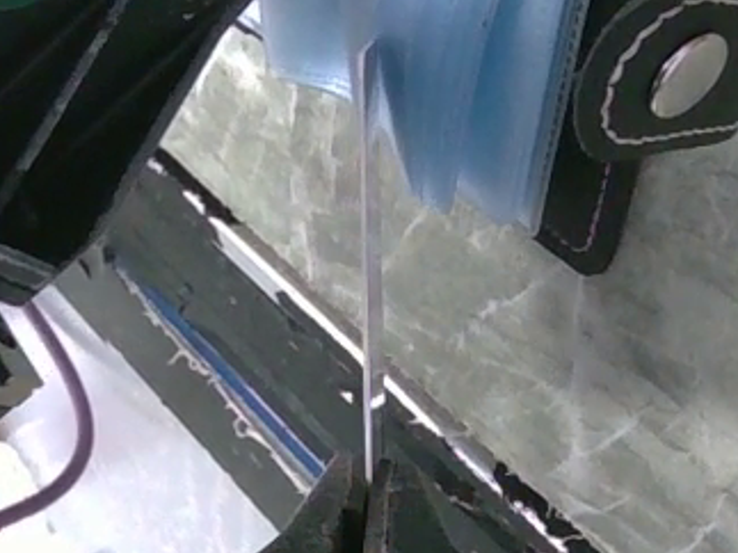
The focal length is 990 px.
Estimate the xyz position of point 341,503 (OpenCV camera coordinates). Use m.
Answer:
(-0.003, 0.028, 0.118)

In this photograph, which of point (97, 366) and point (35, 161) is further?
point (97, 366)

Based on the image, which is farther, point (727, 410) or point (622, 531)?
point (622, 531)

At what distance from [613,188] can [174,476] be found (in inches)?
12.29

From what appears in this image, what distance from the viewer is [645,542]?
0.623 ft

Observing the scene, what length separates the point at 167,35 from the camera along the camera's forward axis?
17.1 centimetres

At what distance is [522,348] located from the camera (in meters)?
0.196

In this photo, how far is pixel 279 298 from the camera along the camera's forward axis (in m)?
0.273

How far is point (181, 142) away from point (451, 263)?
111mm

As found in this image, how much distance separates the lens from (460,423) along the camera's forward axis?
8.95 inches

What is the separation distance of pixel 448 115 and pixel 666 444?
7.0 cm

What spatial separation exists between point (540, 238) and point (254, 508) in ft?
0.712

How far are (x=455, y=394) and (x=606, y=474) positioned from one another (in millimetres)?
44

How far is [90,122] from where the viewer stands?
0.173 m

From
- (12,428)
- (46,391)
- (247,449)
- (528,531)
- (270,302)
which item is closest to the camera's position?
(528,531)

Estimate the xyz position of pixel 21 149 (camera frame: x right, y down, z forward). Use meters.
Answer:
(-0.052, -0.019, 0.155)

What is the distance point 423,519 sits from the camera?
0.371 feet

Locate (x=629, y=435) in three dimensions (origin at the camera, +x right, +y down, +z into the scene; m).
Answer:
(0.049, 0.030, 0.181)

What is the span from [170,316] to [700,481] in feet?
0.700

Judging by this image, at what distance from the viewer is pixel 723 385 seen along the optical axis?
15.8 cm

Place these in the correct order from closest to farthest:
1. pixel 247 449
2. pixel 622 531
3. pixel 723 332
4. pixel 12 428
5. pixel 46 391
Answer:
pixel 723 332
pixel 622 531
pixel 247 449
pixel 46 391
pixel 12 428

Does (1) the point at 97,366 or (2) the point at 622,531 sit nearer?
(2) the point at 622,531

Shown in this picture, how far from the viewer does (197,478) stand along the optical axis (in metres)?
0.397
